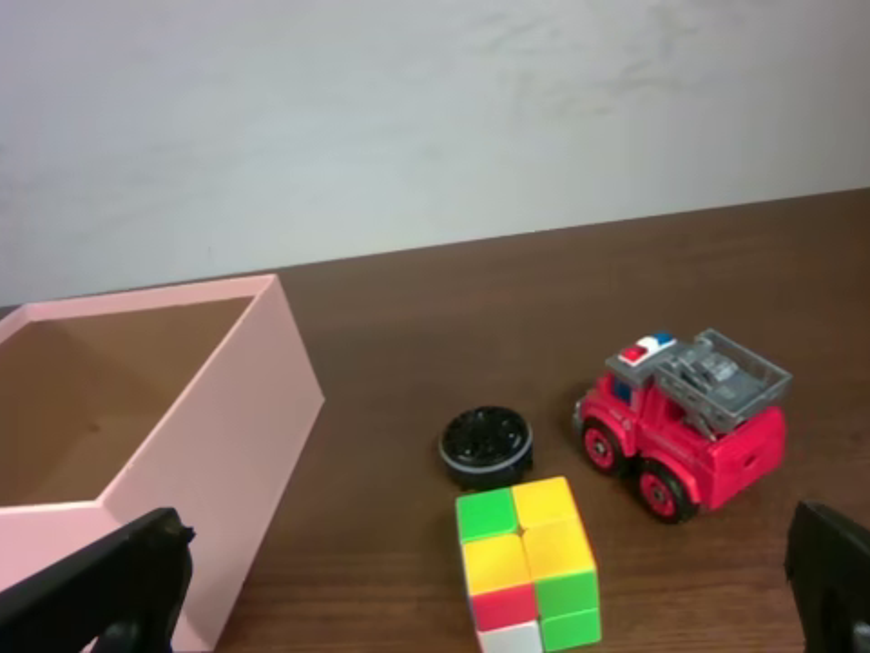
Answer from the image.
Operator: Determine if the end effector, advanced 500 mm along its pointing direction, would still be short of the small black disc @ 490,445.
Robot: No
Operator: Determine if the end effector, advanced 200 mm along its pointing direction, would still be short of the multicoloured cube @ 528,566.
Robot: No
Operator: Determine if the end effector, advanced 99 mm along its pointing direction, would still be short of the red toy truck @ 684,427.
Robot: Yes
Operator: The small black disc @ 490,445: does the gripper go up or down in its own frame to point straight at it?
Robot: down
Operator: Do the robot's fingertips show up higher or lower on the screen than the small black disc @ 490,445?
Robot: Lower
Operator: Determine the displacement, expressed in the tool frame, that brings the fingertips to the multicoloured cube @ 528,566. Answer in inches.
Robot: right by 0.8, down by 4.2, forward by 3.8
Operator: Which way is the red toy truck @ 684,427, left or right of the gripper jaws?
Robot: right
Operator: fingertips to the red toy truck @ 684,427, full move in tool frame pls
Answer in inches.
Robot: right by 3.9, down by 3.4, forward by 6.3
